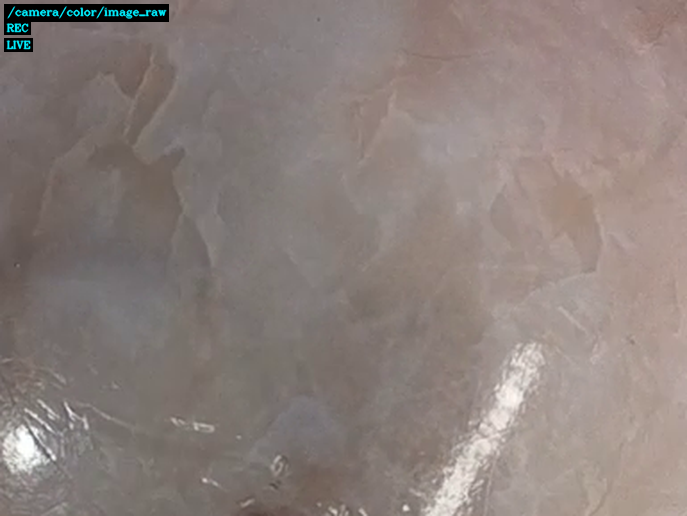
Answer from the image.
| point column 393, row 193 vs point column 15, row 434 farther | point column 393, row 193 |
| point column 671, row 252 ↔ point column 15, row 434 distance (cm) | 15.8 |
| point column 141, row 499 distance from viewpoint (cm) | 10.7 |
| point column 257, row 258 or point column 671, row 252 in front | point column 257, row 258 |
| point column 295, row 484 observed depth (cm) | 11.4 |
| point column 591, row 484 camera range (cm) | 12.8 |
